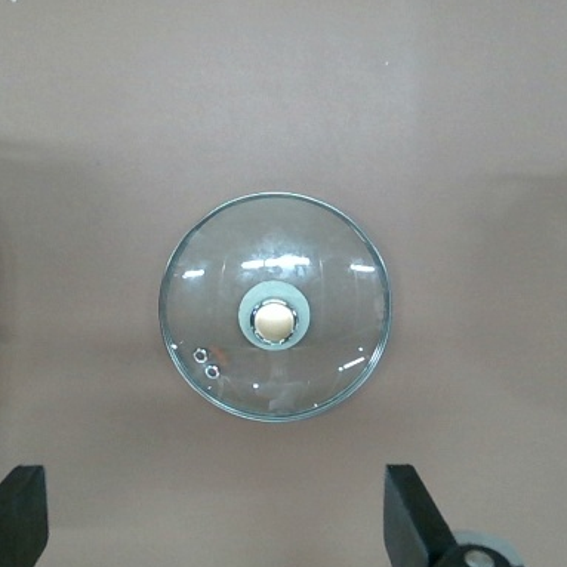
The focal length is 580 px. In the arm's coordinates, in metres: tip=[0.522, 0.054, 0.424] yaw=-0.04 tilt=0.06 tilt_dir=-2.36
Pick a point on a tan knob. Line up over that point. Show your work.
Tan knob: at (273, 321)
Going straight down, the gripper lands at: (261, 265)
Error right in the image ≈ 0.012 m
Error up in the image ≈ -0.045 m
Image right, in the arm's axes = (cos(yaw), sin(yaw)) = (cos(-0.04), sin(-0.04)) = (0.999, -0.040)
Image up, in the arm's axes = (-sin(yaw), cos(yaw)) = (0.040, 0.999)
Move = error right * image right + error up * image up = 0.012 * (0.999, -0.040) + (-0.045) * (0.040, 0.999) = (0.010, -0.045) m
Target = tip + move = (0.522, 0.054) + (0.010, -0.045) = (0.532, 0.009) m
Length of the move = sqrt(0.010^2 + (-0.045)^2) = 0.046 m
Lined up before the move (within 0.02 m)? 0.046 >= 0.02, so no
